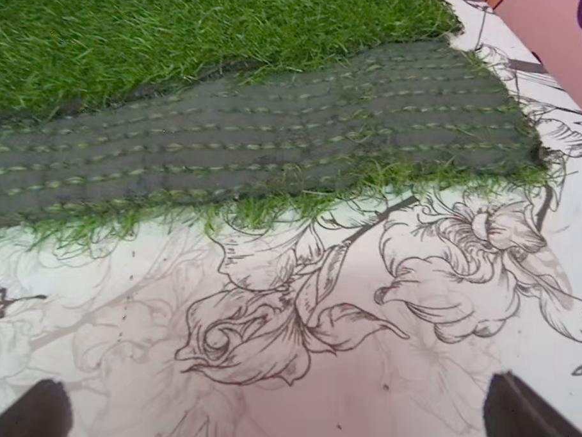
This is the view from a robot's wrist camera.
depth reading for the spot at pixel [203, 224] (cm):
20.9
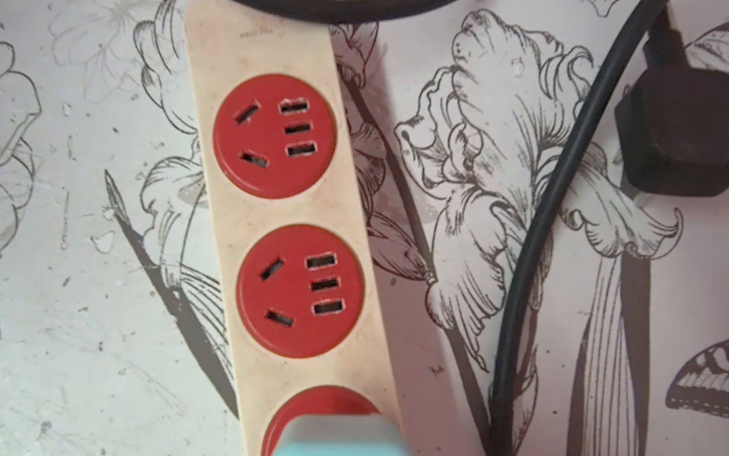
depth reading for the spot at pixel [215, 58] (cm):
16.0
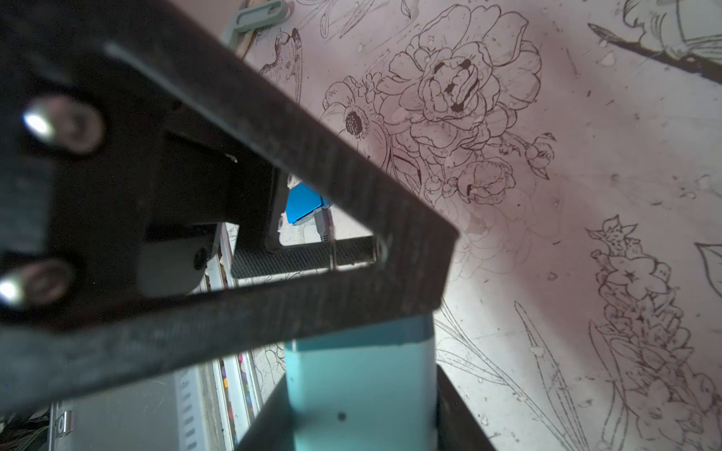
depth reading for the spot at pixel [635, 1] (cm):
14.1
